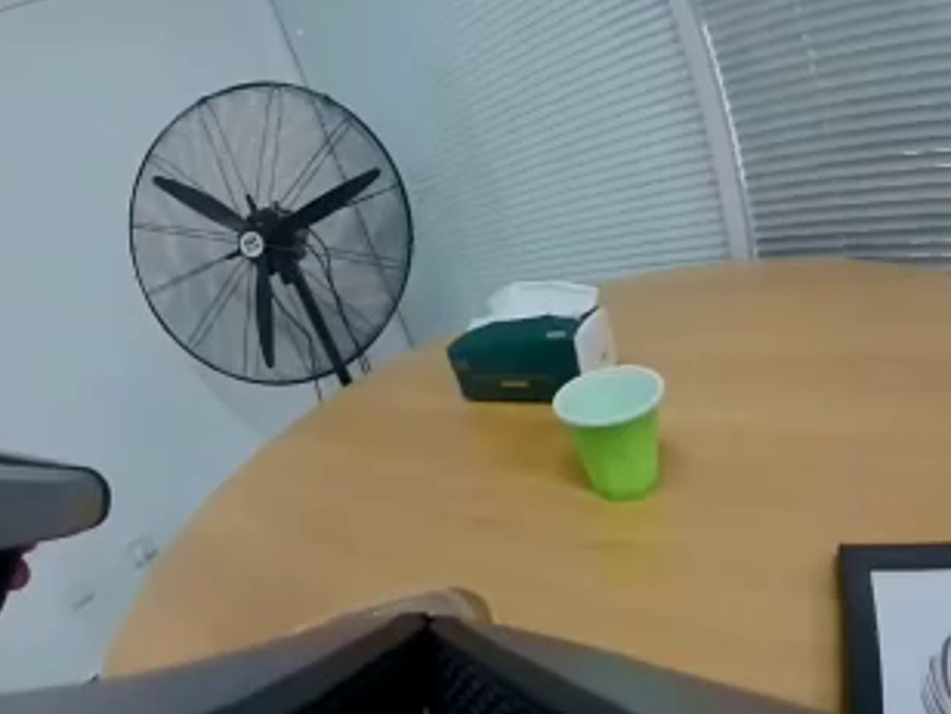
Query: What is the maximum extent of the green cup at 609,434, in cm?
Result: Tip to tip, the green cup at 609,434 measures about 9.6 centimeters.
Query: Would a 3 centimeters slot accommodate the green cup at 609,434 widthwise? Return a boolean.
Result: False
